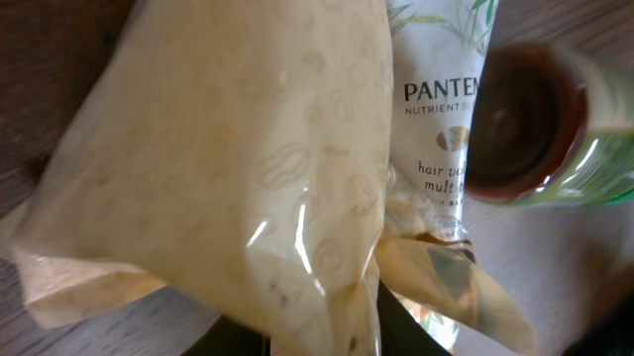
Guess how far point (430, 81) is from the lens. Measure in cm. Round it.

10 cm, roughly.

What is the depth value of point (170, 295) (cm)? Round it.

The depth is 14 cm.

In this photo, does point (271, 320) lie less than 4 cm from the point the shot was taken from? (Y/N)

N

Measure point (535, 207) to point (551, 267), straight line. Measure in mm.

Just about 74 mm.

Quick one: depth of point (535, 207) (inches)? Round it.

Maybe 9 in.

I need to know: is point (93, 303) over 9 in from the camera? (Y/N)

N

